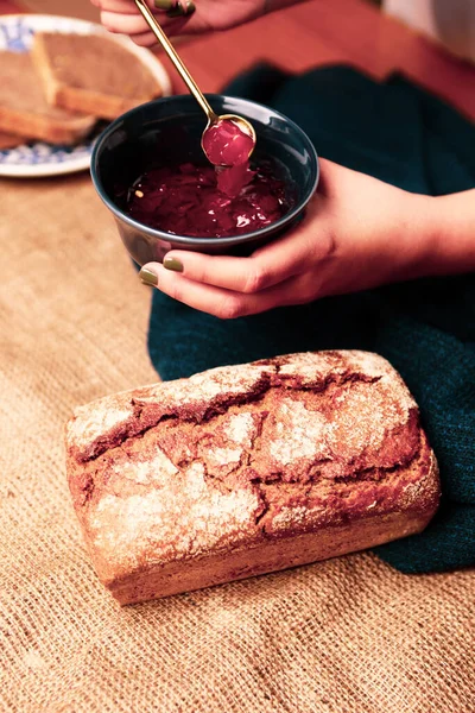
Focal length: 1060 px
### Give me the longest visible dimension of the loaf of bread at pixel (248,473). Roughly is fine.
20cm

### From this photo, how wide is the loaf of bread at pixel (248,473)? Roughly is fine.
11cm

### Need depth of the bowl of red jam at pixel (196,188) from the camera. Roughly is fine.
61cm

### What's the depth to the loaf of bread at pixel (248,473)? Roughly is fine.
58cm

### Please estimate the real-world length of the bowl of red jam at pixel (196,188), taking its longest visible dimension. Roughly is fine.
13cm

